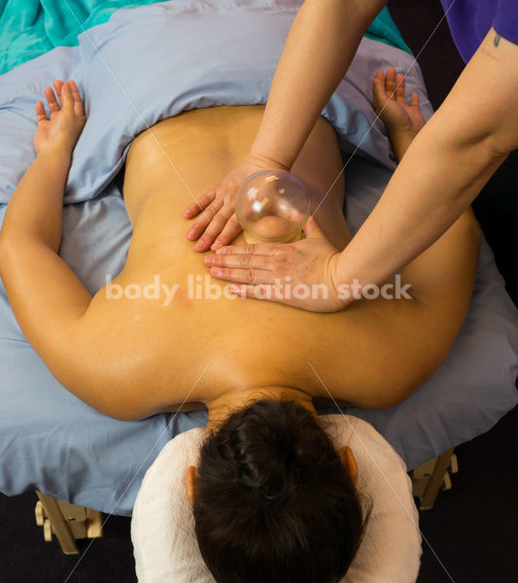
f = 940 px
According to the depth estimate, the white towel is 106.3 cm from the camera.
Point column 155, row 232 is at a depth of 115.8 cm.
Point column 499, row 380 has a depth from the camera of 118.5 cm.
